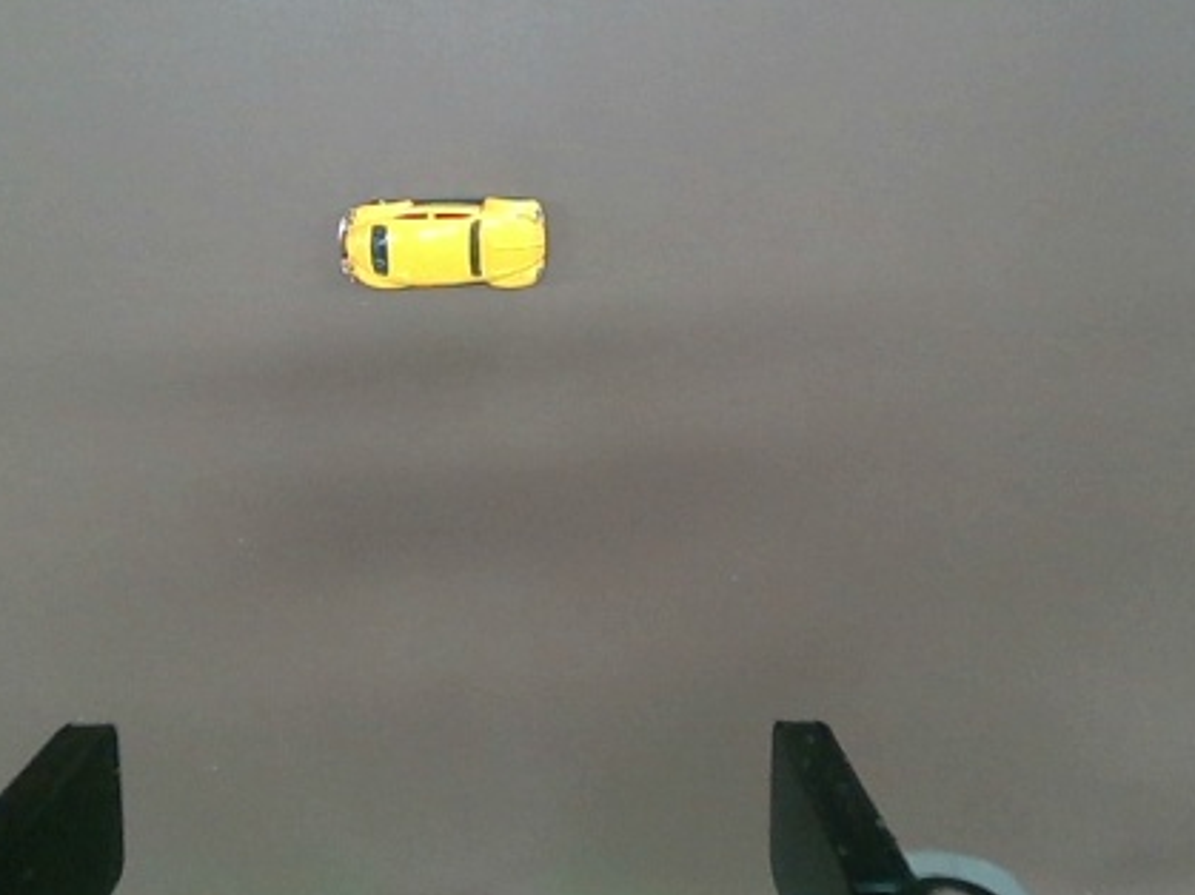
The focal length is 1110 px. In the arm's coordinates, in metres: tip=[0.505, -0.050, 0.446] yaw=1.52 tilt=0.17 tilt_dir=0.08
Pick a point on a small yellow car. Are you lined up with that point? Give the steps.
Small yellow car: pixel (437, 240)
Going straight down, the gripper lands at: (480, 237)
Error right in the picture ≈ -0.022 m
Error up in the picture ≈ -0.001 m
Picture right, in the arm's axes = (cos(yaw), sin(yaw)) = (cos(1.52), sin(1.52)) = (0.051, 0.999)
Picture up, in the arm's axes = (-sin(yaw), cos(yaw)) = (-0.999, 0.051)
Move = error right * picture right + error up * picture up = -0.022 * (0.051, 0.999) + (-0.001) * (-0.999, 0.051) = (0.000, -0.022) m
Target = tip + move = (0.505, -0.050) + (0.000, -0.022) = (0.505, -0.072) m
Distance to move = sqrt(0.000^2 + (-0.022)^2) = 0.022 m
Lined up (within 0.02 m)? 0.022 >= 0.02, so no
